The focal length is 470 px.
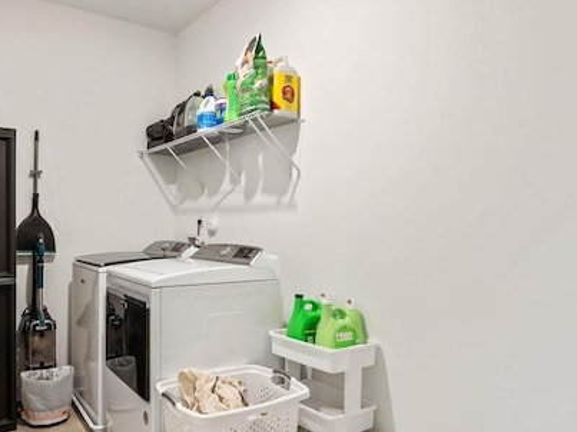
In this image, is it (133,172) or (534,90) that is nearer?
(534,90)

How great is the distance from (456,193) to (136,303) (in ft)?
4.46

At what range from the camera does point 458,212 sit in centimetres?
179

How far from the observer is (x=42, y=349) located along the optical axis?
273 cm

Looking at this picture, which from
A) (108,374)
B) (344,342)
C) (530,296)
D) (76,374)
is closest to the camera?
(530,296)

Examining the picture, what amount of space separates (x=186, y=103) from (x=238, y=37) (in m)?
0.50

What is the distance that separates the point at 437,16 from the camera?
74.3 inches

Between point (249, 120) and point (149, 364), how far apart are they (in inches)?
48.8

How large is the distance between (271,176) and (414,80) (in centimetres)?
93

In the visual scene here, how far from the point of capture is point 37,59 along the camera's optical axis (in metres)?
2.93

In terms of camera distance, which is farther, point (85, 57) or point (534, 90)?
point (85, 57)

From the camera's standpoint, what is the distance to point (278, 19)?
2.60 meters

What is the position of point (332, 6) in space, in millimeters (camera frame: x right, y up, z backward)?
(188, 955, -2293)

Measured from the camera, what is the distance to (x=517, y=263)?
1.63 meters

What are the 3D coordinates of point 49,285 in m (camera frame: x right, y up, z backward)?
(-1.57, -0.45, -2.91)

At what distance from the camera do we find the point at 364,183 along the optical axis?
6.94ft

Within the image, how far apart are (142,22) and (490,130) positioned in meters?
2.60

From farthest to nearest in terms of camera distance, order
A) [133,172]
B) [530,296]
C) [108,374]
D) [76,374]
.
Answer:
[133,172] > [76,374] > [108,374] > [530,296]

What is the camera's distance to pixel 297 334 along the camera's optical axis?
6.79ft

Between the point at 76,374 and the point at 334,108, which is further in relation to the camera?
the point at 76,374

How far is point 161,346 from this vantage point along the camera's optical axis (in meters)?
1.90

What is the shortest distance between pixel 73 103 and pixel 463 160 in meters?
2.48

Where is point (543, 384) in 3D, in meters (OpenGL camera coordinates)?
(0.77, -0.52, -1.55)
